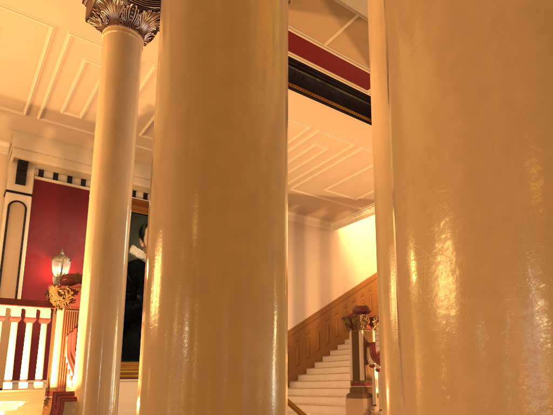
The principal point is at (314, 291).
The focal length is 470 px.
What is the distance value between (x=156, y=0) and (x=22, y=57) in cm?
278

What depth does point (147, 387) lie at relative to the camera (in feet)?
3.35

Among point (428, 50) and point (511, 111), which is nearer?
point (511, 111)

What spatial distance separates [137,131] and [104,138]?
4.14 metres

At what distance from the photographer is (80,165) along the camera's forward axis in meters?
8.34

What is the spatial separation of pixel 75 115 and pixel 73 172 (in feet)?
4.33

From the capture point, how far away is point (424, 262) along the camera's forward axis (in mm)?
460

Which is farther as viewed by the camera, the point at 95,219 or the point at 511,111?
the point at 95,219

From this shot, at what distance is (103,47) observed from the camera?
4.36 metres

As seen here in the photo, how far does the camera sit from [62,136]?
8.02 m

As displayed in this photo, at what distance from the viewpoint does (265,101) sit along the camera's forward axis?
3.80 feet

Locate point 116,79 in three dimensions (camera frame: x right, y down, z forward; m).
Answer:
(-1.82, -1.92, 4.26)

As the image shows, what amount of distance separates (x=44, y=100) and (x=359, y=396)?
6529 mm

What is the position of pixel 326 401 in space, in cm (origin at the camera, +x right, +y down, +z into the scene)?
(29, 216, 917)

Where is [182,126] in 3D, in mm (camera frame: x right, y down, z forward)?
(-311, -383, 1095)

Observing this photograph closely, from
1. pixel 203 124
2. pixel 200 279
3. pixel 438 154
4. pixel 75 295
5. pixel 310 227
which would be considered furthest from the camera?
pixel 310 227

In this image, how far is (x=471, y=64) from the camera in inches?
17.2

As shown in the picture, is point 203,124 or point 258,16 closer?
point 203,124

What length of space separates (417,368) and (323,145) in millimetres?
8497

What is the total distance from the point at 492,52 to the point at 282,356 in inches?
31.8

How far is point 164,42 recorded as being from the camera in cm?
119

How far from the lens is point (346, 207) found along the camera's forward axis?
11587 mm

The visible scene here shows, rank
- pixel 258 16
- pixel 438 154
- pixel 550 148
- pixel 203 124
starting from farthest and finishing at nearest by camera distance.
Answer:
pixel 258 16 > pixel 203 124 > pixel 438 154 > pixel 550 148
